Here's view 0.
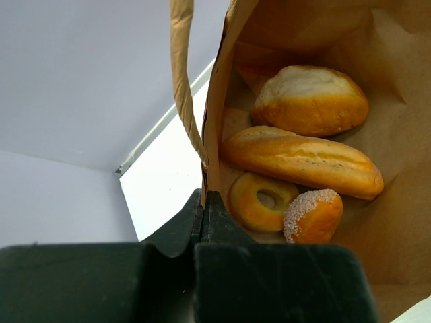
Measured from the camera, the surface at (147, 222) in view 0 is 55.5 cm away.
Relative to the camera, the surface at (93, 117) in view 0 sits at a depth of 54.0 cm.
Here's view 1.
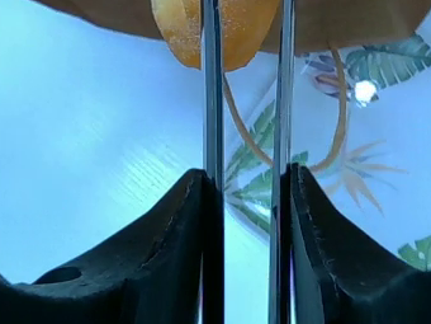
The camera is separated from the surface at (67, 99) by 45.5 cm.
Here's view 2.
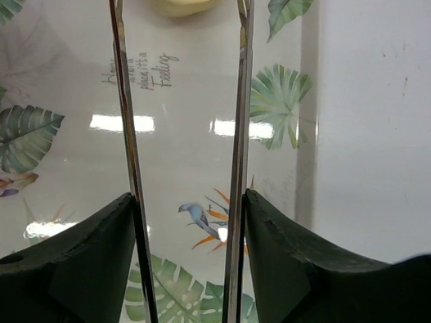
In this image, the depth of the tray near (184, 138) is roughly 26.8 cm.
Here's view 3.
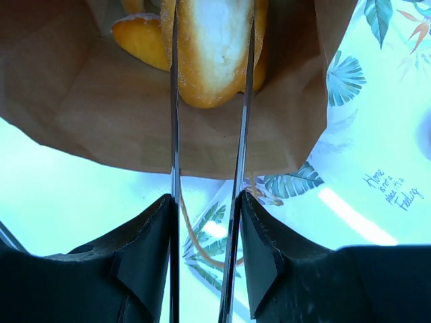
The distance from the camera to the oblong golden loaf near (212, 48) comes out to 20.5 cm.
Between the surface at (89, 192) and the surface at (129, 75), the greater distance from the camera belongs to the surface at (89, 192).
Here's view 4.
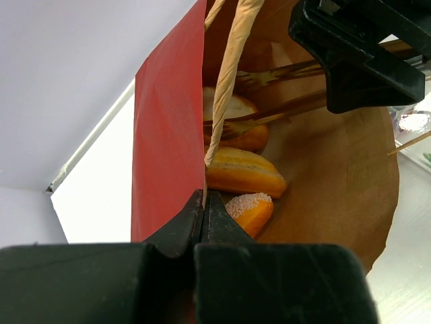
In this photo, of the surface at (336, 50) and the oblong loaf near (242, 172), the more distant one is the oblong loaf near (242, 172).
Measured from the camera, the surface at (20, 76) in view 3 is 21.6 cm away.
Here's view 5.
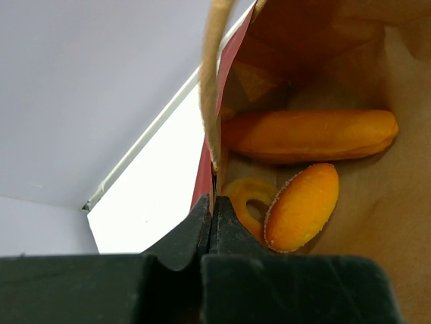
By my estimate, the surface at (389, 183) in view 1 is 37.5 cm from the camera.
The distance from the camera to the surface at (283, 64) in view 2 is 27.2 cm.
